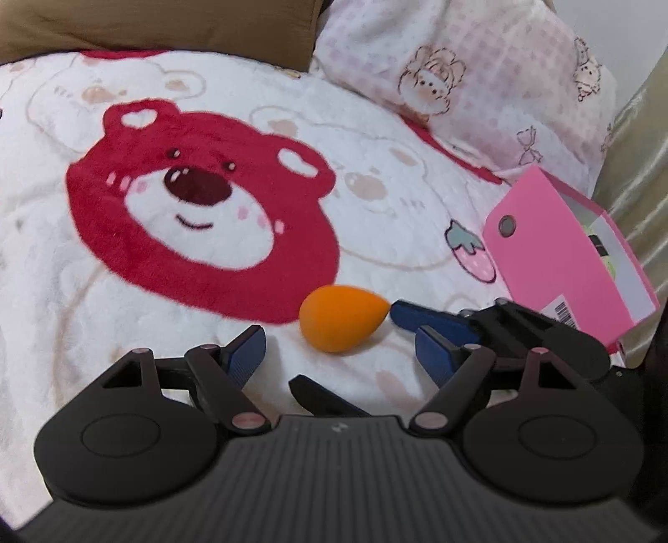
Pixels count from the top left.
The spot at 364,139 is farther from the camera than the spot at 258,488 by 31.5 cm.
The image puts the spot at 473,147 at a depth of 47.0 cm.
Measured from the camera, the spot at 292,162 is 27.7 cm away.
From where the picture was taken, the spot at 384,307 is about 17.4 cm away.
The vector from the spot at 298,178 to the spot at 473,147 has a length of 35.5 cm.
Measured from the camera, the spot at 294,224 is 23.3 cm away.
The image puts the spot at 298,178 at a depth of 26.6 cm.
